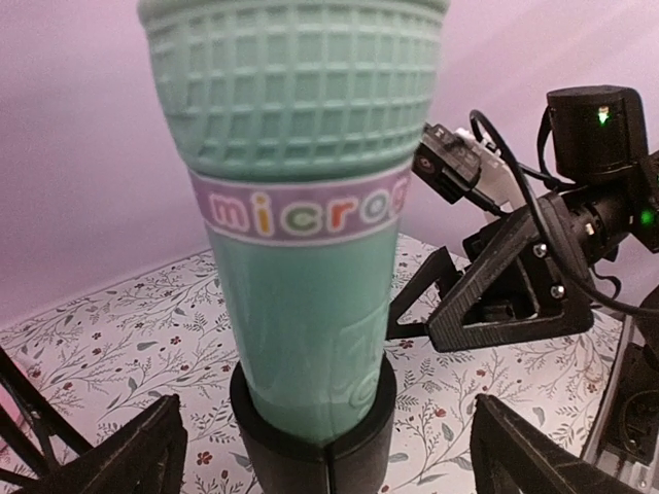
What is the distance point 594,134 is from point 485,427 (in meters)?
0.20

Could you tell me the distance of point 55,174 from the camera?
1.564 ft

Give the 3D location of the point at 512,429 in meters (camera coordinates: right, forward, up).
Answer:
(0.045, 0.069, -0.046)

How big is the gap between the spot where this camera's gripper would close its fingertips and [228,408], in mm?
305

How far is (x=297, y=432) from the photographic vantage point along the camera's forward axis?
0.07 m

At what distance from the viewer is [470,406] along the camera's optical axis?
332 millimetres

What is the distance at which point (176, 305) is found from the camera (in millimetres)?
526

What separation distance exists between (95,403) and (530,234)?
467 millimetres

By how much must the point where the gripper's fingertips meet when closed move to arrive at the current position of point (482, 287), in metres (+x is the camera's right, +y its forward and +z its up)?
(0.066, 0.045, 0.033)

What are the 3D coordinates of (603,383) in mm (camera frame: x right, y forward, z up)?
(346, 318, -176)

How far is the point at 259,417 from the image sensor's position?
3.11 inches

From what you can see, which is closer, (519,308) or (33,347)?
(519,308)

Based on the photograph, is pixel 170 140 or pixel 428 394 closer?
pixel 428 394

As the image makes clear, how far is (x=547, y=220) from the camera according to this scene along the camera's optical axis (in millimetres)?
134

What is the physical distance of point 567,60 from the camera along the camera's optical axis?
402 millimetres

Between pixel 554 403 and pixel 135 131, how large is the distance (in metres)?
0.76

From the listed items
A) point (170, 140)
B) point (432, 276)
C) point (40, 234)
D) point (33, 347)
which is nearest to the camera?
point (432, 276)

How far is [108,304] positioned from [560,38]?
866 mm

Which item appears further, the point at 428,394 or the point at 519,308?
the point at 428,394

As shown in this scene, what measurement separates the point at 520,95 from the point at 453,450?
1.737ft

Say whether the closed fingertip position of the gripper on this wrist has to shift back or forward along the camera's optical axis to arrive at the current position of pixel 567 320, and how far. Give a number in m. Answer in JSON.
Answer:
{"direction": "forward", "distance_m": 0.035}

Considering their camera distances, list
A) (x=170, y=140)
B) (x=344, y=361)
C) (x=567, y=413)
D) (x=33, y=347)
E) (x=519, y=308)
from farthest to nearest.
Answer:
(x=170, y=140), (x=33, y=347), (x=567, y=413), (x=519, y=308), (x=344, y=361)

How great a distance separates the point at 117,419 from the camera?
0.32 metres

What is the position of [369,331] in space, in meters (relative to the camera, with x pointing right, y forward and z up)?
(0.008, 0.065, -0.017)

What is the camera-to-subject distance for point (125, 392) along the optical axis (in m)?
0.36

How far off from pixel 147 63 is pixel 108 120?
12.8 cm

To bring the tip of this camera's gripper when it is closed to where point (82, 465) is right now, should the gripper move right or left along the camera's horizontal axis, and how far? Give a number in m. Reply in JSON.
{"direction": "left", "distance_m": 0.052}
